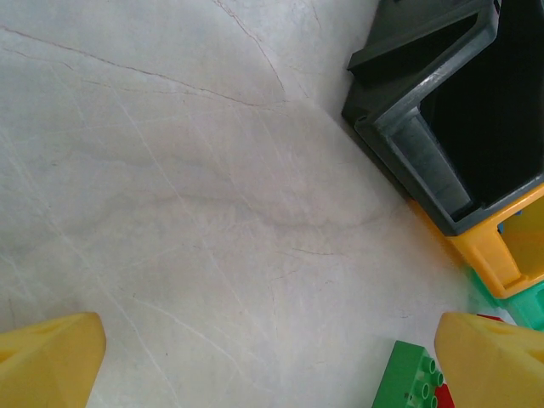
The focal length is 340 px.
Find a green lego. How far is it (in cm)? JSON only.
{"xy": [410, 378], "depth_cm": 20.2}
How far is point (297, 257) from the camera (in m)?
0.165
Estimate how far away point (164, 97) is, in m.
0.123
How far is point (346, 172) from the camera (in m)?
0.197
